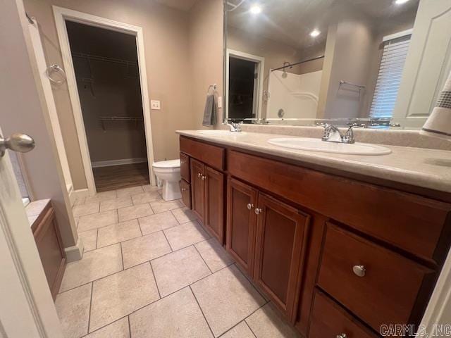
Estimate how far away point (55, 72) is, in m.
1.889
